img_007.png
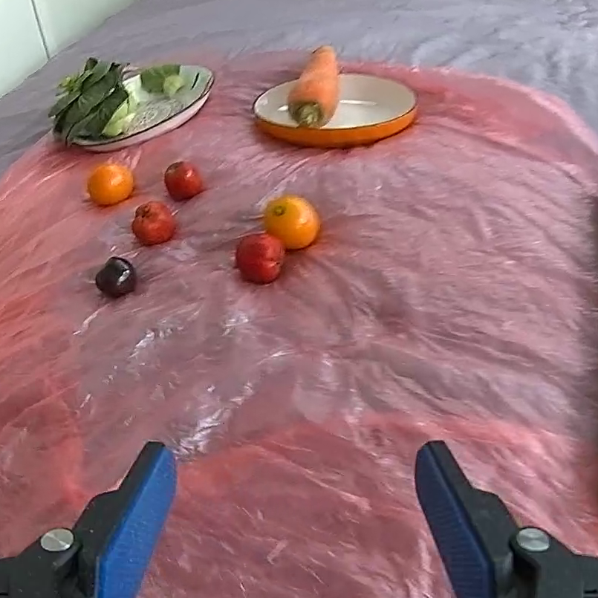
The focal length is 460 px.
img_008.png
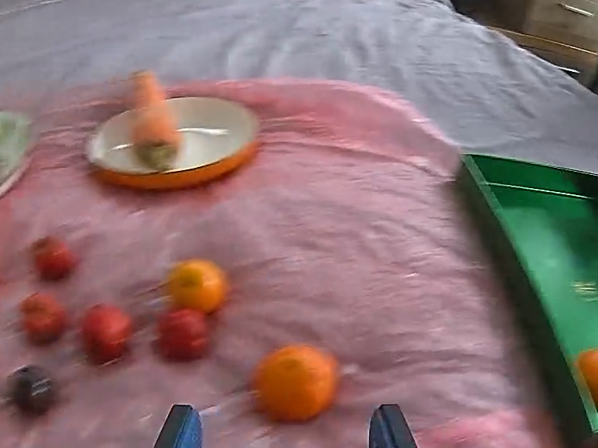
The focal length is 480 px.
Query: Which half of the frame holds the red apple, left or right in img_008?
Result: Left.
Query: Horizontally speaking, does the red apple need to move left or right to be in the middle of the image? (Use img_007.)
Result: Right.
